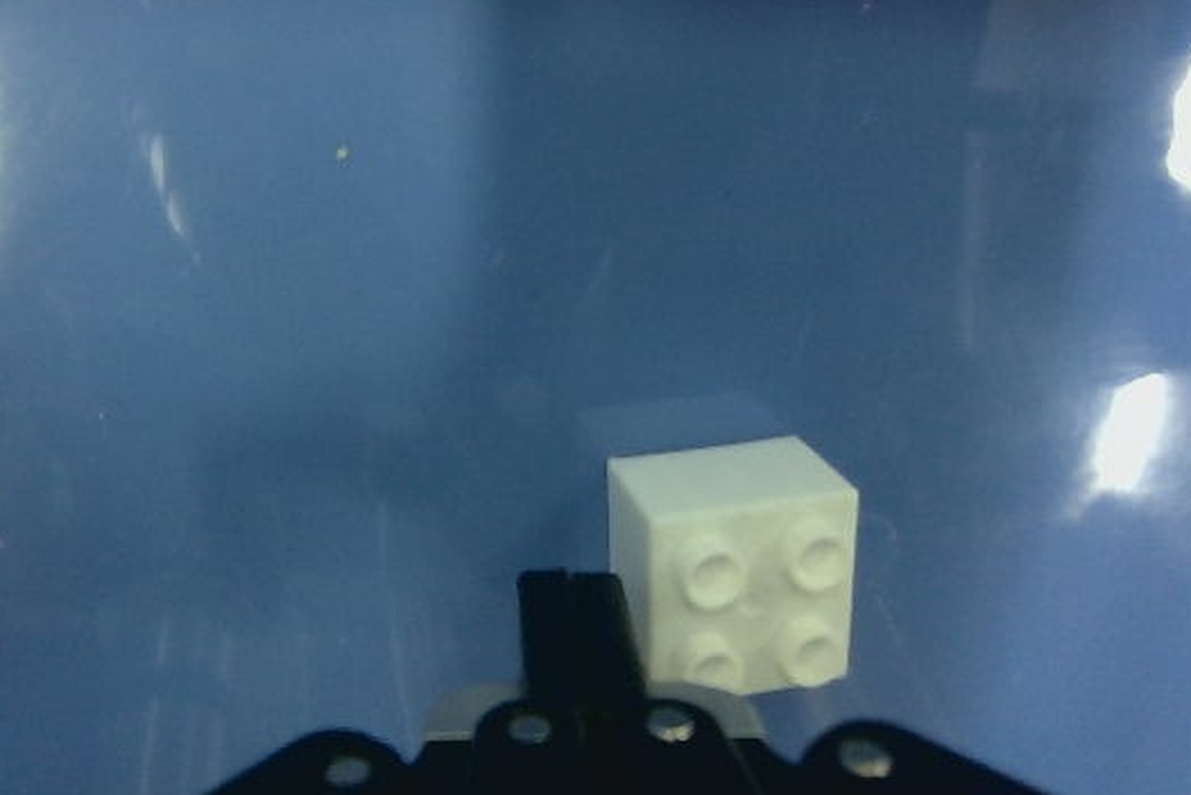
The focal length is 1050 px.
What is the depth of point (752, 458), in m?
0.161
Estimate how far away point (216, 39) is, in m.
0.138
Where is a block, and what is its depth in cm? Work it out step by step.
Location: (734, 540)
Edge pixels: (724, 447), (755, 692)
Span in pixels = √((755 - 724)² + (692 - 447)²) = 247 px
Actual span ≈ 3.6 cm
Distance from the camera = focal length · actual span / span in pixels = 1050 · 3.6 / 247 = 15.3 cm
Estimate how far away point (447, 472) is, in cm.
16.2
